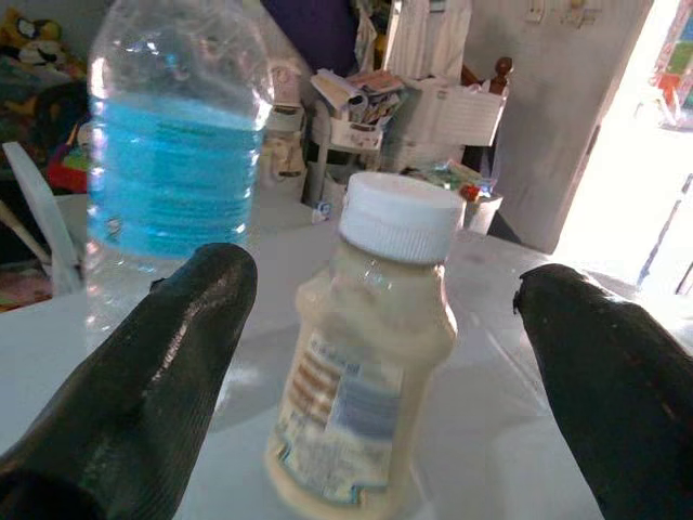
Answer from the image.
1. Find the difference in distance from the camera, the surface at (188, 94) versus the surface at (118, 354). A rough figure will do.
84mm
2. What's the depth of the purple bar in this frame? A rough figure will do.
This photo doesn't show any purple bar.
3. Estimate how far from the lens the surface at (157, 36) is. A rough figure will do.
146mm
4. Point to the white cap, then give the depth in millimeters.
(401, 220), 133mm
